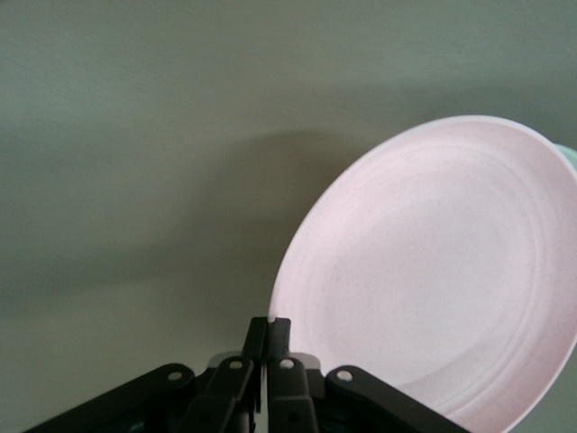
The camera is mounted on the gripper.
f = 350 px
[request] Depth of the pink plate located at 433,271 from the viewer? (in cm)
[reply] 21.1 centimeters
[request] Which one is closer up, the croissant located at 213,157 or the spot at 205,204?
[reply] I can't tell, because I don't see any croissant.
